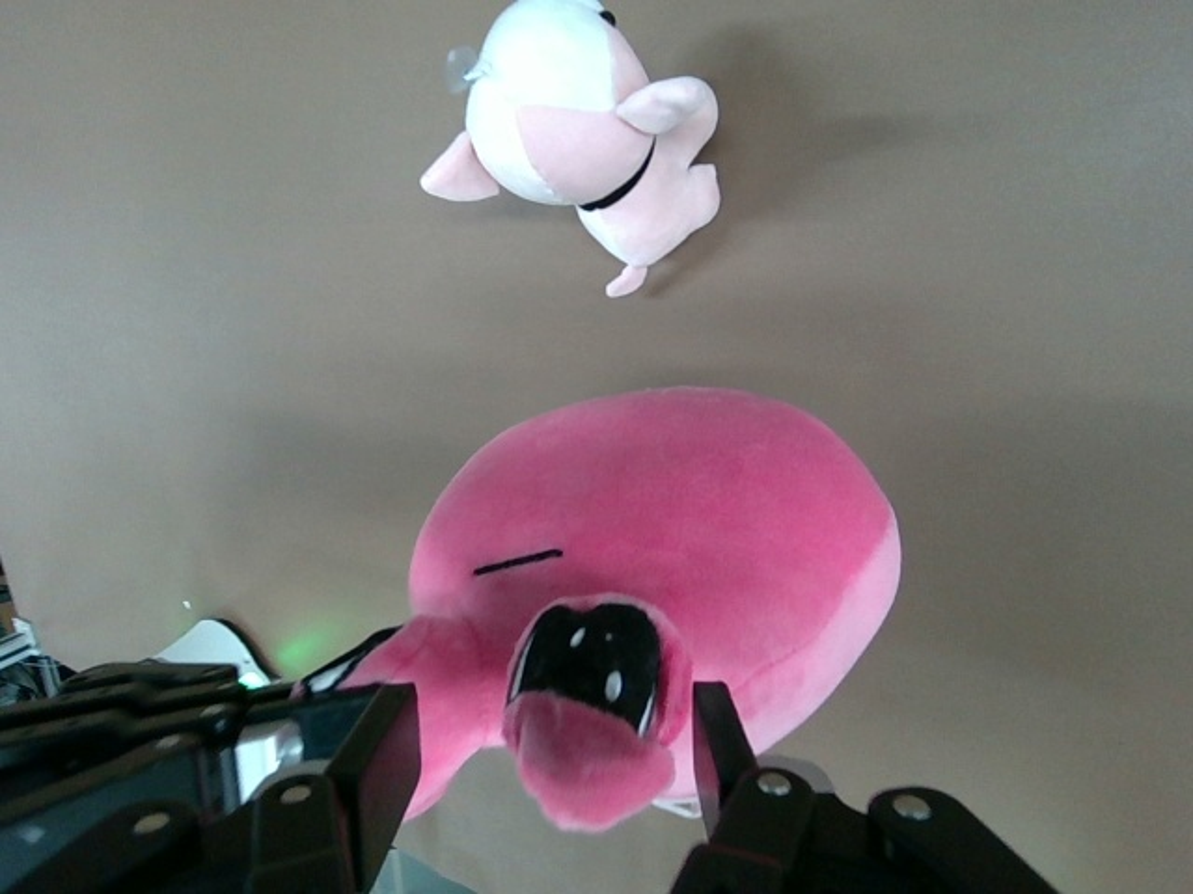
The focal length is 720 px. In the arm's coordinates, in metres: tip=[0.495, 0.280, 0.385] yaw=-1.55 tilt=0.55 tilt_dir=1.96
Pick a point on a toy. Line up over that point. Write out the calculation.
Toy: pixel (569, 125)
Where the gripper would land: (568, 696)
Offset right in the image ~ -0.137 m
Offset up in the image ~ 0.154 m
Image right, in the arm's axes = (cos(yaw), sin(yaw)) = (cos(-1.55), sin(-1.55)) = (0.021, -1.000)
Image up, in the arm's axes = (-sin(yaw), cos(yaw)) = (1.000, 0.021)
Move = offset right * image right + offset up * image up = -0.137 * (0.021, -1.000) + 0.154 * (1.000, 0.021) = (0.151, 0.140) m
New position = tip + move = (0.495, 0.280) + (0.151, 0.140) = (0.646, 0.420) m
Distance to move = sqrt(0.151**2 + 0.140**2) = 0.206 m
Lined up before moving (within 0.02 m)? 0.206 >= 0.02, so no
